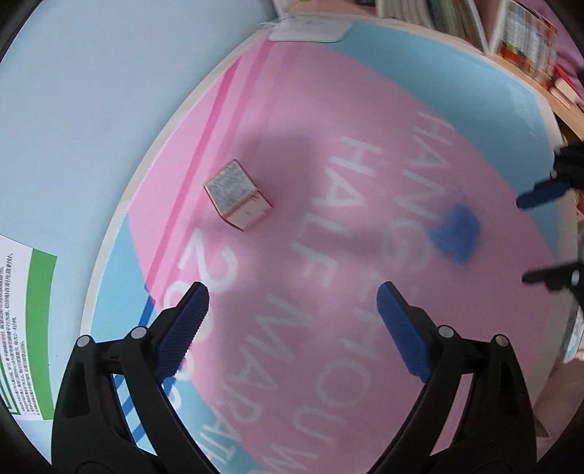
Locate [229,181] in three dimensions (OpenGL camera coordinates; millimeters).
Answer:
(-55, 40, -187)

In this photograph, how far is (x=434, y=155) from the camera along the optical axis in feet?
0.637

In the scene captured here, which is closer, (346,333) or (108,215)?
(346,333)

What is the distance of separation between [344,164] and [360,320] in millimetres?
146

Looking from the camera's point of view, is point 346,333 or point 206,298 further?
point 346,333

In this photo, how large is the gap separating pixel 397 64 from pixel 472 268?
294mm

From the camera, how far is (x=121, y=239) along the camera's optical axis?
258 millimetres

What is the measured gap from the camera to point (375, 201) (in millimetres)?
196

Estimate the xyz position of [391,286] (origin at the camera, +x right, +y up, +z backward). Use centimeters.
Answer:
(4.9, -2.9, -10.3)

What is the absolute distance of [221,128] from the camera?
26.9 cm

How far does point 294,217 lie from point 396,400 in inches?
7.77

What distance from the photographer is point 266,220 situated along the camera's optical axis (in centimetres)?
21.4

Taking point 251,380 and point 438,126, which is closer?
point 251,380

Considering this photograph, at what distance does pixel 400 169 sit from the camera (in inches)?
7.83

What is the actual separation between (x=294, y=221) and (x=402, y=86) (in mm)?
231

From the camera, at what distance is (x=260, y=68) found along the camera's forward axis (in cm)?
29.8

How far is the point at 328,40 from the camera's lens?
0.941 ft

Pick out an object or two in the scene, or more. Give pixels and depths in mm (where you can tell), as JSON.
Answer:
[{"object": "white sheet", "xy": [310, 31]}, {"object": "small printed cardboard box", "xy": [237, 194], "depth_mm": 181}]
